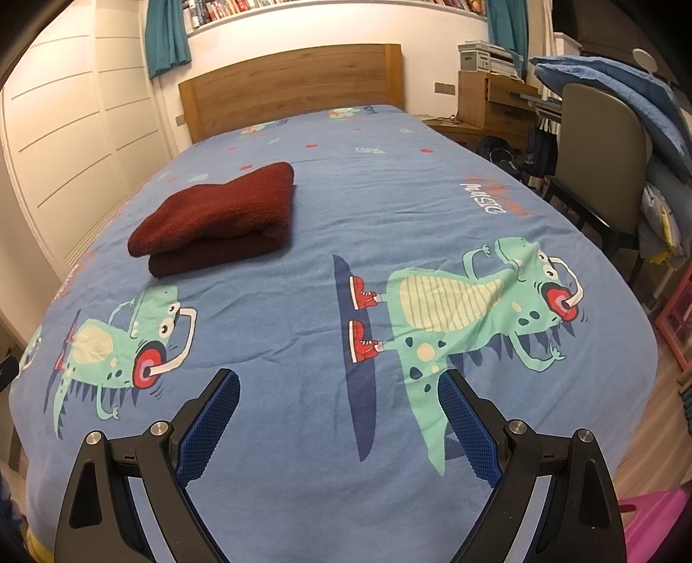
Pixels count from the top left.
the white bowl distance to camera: not in this picture
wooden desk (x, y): (489, 104)
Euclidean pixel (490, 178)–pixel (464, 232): 33.3 cm
